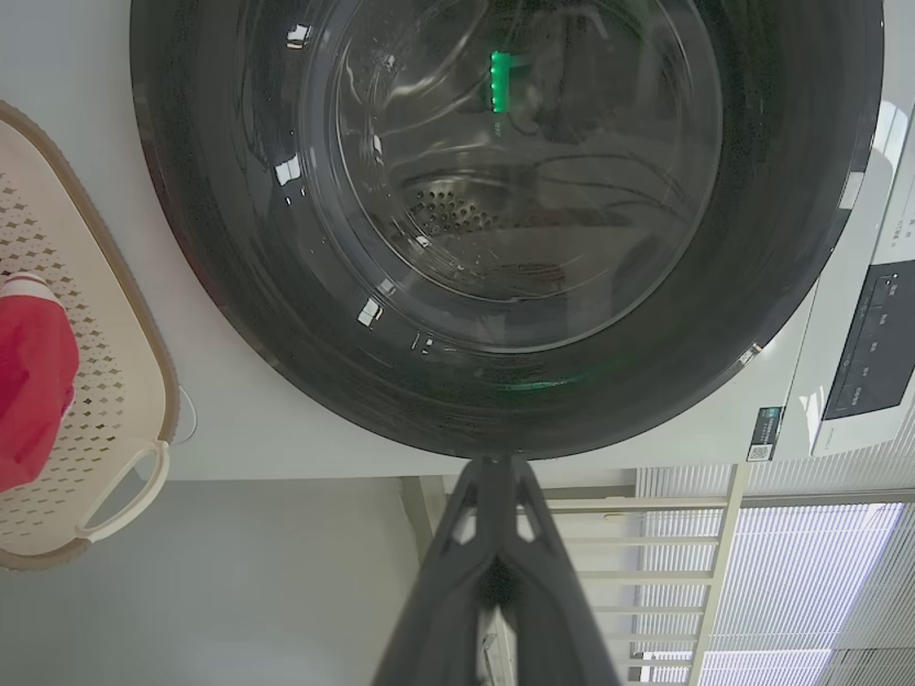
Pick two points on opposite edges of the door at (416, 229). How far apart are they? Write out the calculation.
True span ≈ 45.9 cm
Endpoints: (174, 229), (838, 229)
Apparent span = 838 - 174 = 664 px
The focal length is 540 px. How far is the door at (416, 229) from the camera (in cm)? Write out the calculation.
Distance = focal length × true span / apparent span = 540 × 45.9 / 664 = 37.3 cm
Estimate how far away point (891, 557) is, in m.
1.840
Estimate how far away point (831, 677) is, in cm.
222.8
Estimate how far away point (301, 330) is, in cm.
41.1
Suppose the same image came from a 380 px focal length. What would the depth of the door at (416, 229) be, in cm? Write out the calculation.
Distance = focal length × true span / apparent span = 380 × 45.9 / 664 = 26.3 cm
